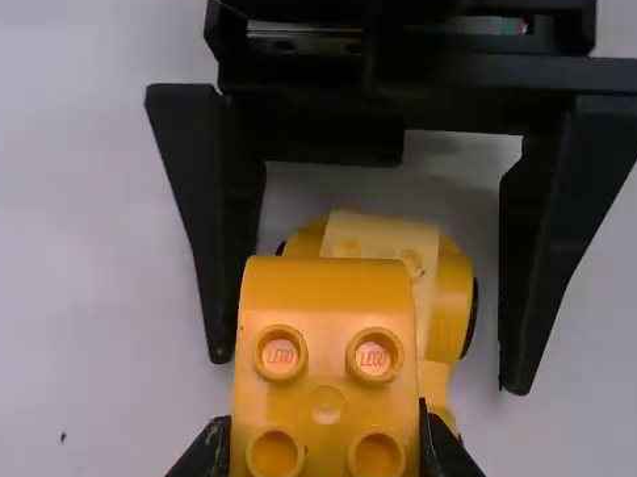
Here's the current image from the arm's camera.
Operator: Camera distance of the spot at column 321, row 287? Give it in millimeters. A rough figure will do. Number only.
Robot: 95
Operator: Give the depth of the spot at column 353, row 57 relative to the camera. Give it in millimeters. A rough figure will do. Number only.
Robot: 139
Operator: is the spot at column 360, row 163 behind the spot at column 466, row 78 depth-wise
Answer yes or no.
Robot: Yes.
Operator: Compute the depth of the spot at column 524, row 400 in camera coordinates. Give it in millimeters. A rough figure will do. Number only.
Robot: 160
Operator: Is the spot at column 491, row 111 more than 200 mm from where the picture was taken? Answer yes or no.
Robot: No.
Operator: I'd like the distance from the camera to the spot at column 466, row 280. Give it in millimeters. A rough figure will do. Number only.
Robot: 147
Operator: how far away is the spot at column 466, row 280 from the spot at column 321, row 287
Give it in millimeters. A rough figure will do. Number only.
Robot: 67
